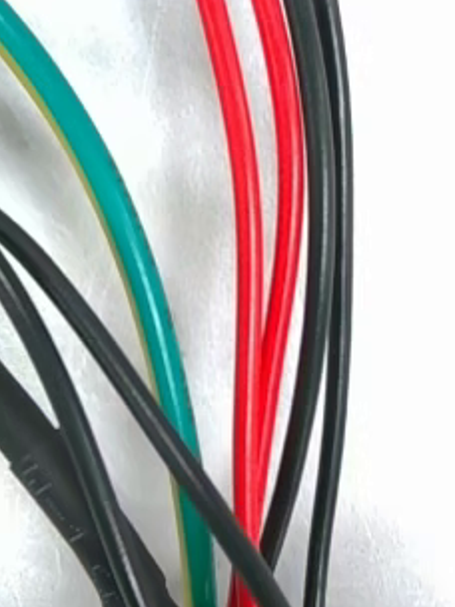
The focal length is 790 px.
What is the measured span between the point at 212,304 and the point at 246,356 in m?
0.01

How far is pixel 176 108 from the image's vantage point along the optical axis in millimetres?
97

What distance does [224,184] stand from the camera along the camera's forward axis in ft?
0.32

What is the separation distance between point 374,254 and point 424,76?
0.02m

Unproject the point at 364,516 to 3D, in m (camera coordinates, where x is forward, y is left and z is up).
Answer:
(0.104, -0.019, -0.029)

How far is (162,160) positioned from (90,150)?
0.060 ft

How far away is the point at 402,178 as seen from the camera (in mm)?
98

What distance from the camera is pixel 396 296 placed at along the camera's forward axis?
0.10m

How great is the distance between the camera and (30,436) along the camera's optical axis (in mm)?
82

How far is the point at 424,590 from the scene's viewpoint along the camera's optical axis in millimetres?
106

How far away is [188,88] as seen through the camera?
9.6 cm

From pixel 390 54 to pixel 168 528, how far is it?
66mm

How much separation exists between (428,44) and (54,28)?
43 millimetres

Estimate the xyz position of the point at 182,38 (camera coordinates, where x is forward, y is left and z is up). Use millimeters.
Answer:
(95, 5, 30)

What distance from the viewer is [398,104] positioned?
9.7 centimetres

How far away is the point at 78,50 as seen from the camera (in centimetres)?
9.5

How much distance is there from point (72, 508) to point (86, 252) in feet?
0.11

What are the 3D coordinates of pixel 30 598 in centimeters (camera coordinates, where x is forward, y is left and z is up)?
(10.4, 2.7, -4.0)
